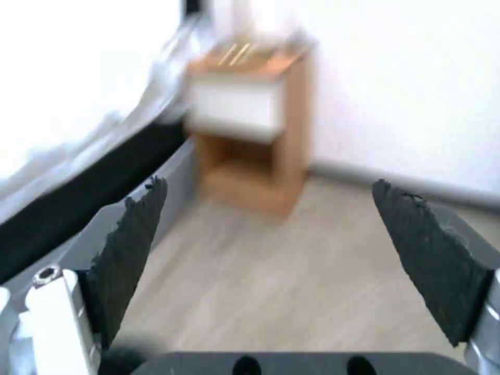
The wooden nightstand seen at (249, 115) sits 86.7 cm from the camera.
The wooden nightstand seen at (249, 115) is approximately 52.8 cm in width.
